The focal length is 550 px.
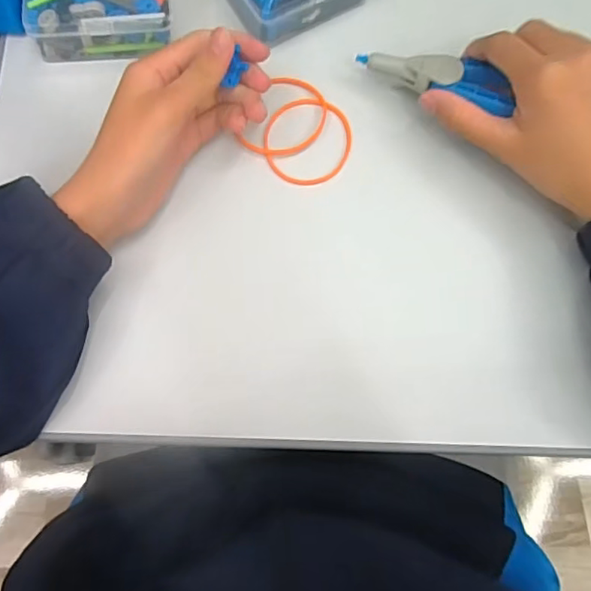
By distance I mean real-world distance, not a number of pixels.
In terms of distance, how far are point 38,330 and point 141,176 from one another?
0.100 meters

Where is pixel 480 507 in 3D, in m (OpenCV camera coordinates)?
(0.137, 0.161, 0.445)

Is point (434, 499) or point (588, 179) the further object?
point (434, 499)

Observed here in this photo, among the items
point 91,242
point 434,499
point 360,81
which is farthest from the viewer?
point 434,499

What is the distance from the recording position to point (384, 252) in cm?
36.0

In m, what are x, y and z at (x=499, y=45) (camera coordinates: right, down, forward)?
(0.118, -0.149, 0.341)

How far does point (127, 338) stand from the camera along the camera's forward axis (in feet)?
1.075

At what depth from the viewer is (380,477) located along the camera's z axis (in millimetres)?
436

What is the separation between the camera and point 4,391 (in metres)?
0.266

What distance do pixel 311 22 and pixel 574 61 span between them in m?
0.168

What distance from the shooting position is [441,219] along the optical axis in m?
0.364

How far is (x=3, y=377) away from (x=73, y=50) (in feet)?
0.732

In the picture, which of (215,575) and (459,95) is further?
(459,95)

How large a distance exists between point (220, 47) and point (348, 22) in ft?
0.438

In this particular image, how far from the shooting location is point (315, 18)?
0.381m

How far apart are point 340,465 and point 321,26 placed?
32.4cm

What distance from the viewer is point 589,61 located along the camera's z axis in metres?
0.312

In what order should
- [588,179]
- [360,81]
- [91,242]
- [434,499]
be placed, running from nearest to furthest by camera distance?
1. [91,242]
2. [588,179]
3. [360,81]
4. [434,499]

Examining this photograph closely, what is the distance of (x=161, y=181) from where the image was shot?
0.318 m

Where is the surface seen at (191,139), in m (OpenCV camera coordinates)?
(-0.069, -0.099, 0.344)

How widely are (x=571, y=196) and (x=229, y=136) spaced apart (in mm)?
207

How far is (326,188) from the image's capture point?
1.196 feet

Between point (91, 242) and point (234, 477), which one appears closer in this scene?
point (91, 242)
